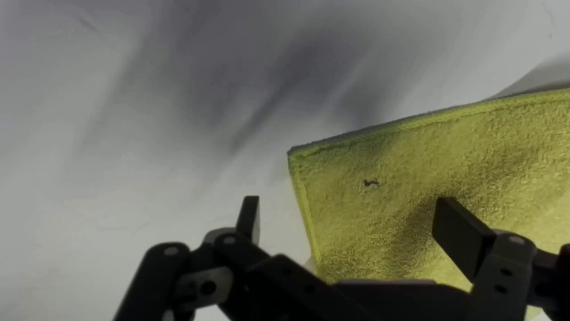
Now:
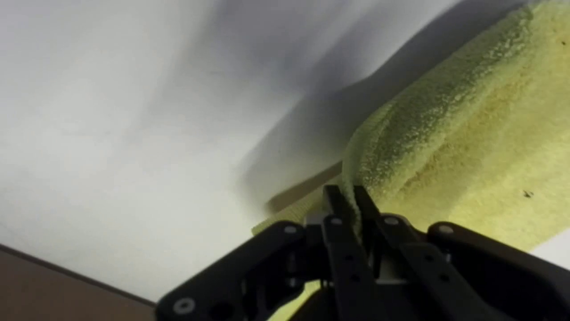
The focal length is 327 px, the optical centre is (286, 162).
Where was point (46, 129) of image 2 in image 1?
[84, 229]
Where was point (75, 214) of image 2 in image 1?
[105, 309]
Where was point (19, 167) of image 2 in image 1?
[51, 268]
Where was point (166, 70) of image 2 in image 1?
[210, 167]
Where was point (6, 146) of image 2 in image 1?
[40, 249]
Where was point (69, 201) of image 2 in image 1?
[100, 296]
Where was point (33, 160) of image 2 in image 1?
[67, 260]
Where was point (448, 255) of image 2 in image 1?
on the gripper
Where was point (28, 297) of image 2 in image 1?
out of view
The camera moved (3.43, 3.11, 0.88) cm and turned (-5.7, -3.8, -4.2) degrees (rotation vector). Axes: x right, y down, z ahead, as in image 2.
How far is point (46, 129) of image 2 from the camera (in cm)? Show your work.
In image 1: (84, 229)
Lens distortion: small
With the camera's turn undone = (84, 229) rotated by (5.7, 3.8, 4.2) degrees = (112, 180)
Shift in x = 112 - 46 = 66 px
Pixels from centre = 112 - 286 = -174 px
Depth = (focal length · move right - pixels from centre · move ahead) / shift = (327 · 3.43 - (-174) · 0.88) / 66 = (1121.61 - (-153.12)) / 66 = 1274.73 / 66 = 19.3 cm
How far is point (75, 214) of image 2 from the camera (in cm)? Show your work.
In image 1: (105, 309)
Lens distortion: small
With the camera's turn undone = (105, 309) rotated by (5.7, 3.8, 4.2) degrees = (130, 256)
Shift in x = 130 - 75 = 55 px
Pixels from centre = 130 - 286 = -156 px
Depth = (focal length · move right - pixels from centre · move ahead) / shift = (327 · 3.43 - (-156) · 0.88) / 55 = (1121.61 - (-137.28)) / 55 = 1258.89 / 55 = 22.9 cm
